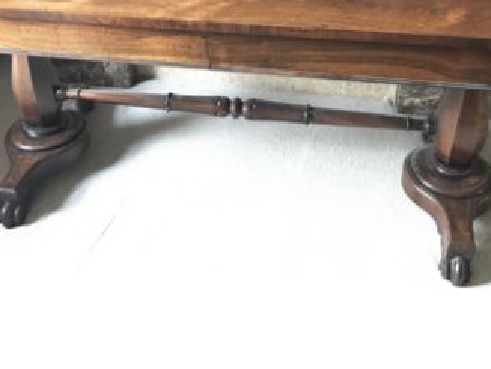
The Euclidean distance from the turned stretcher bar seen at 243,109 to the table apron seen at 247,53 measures fifty-two centimetres.
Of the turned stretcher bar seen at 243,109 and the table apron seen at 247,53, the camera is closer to the table apron.
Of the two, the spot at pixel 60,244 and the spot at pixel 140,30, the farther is the spot at pixel 60,244.
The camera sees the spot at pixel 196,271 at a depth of two hundred fifty-five centimetres.
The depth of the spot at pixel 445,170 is two hundred sixty-two centimetres.
